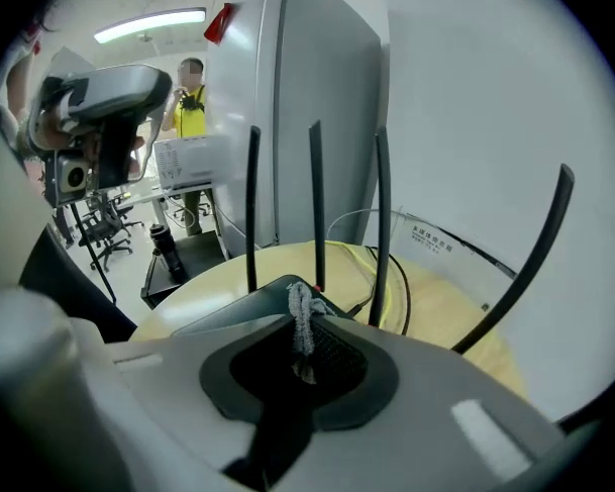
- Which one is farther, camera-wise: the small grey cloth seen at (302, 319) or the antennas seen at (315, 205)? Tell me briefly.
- The antennas is deeper.
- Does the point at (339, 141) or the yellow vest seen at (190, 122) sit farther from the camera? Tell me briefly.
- The more distant is the yellow vest seen at (190, 122).
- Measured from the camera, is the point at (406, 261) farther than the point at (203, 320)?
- Yes.
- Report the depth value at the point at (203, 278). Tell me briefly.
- About 9.0 inches.
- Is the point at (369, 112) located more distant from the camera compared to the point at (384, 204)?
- Yes.
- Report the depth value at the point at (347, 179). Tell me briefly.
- Depth: 20.2 inches.
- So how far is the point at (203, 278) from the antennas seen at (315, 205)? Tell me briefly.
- My estimate is 8.8 inches.
